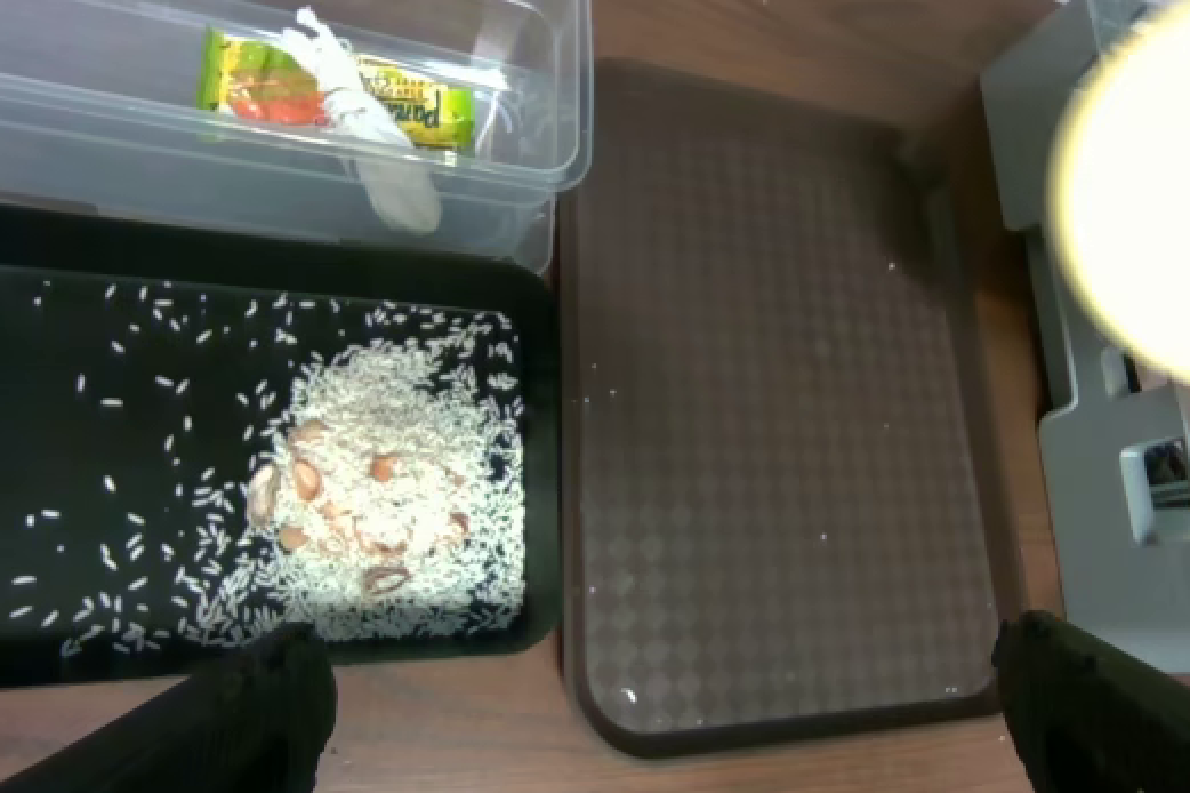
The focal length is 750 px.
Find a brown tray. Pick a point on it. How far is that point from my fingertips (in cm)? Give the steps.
Where the fingertips would meet: at (651, 656), depth: about 9.5 cm
Brown tray: at (793, 563), depth: about 42.4 cm
Ahead = object depth - fingertip depth = 42.4 - 9.5 = 32.9 cm
Right of the fingertips: about 7.8 cm
Down from the fingertips: about 6.3 cm
Straight-line distance = sqrt(ahead^2 + right^2 + down^2) = sqrt(32.9^2 + 7.8^2 + 6.3^2) = 34.4 cm
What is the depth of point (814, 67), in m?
0.552
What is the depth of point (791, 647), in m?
0.409
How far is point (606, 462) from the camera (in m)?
0.400
